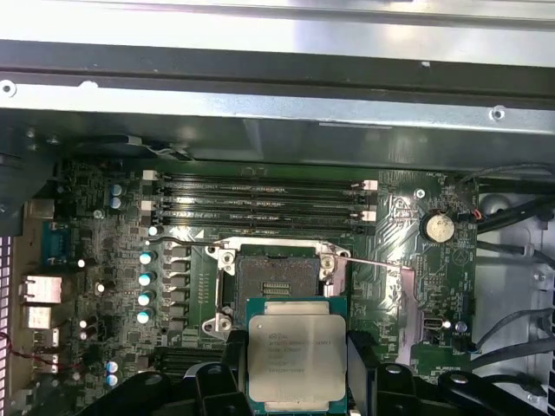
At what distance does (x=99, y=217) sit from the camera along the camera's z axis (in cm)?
24.5

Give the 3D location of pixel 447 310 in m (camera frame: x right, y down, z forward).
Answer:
(0.125, 0.071, 0.248)

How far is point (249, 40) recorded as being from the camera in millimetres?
94

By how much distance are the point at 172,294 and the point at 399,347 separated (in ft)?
0.548

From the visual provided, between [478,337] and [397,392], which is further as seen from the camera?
[478,337]

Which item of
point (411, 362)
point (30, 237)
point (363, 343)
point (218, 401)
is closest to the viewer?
point (218, 401)

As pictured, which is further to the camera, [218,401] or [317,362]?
[317,362]

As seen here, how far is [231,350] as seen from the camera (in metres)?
0.135

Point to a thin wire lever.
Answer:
(373,261)

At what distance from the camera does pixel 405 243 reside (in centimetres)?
24.7

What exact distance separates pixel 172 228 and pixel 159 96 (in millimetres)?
162

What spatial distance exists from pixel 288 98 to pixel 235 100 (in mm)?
15

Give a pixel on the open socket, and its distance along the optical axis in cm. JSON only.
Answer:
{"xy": [277, 281], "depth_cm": 24.3}

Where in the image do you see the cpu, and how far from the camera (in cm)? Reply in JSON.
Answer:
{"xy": [295, 359], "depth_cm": 15.1}

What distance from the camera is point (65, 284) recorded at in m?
0.222

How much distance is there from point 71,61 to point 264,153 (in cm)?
13.8

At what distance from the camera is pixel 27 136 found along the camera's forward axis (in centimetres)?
17.5

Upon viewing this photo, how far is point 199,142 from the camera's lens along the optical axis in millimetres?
208

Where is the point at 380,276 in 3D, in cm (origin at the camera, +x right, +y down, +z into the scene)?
(7.5, 4.6, 24.7)

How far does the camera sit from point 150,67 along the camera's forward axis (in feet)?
0.311
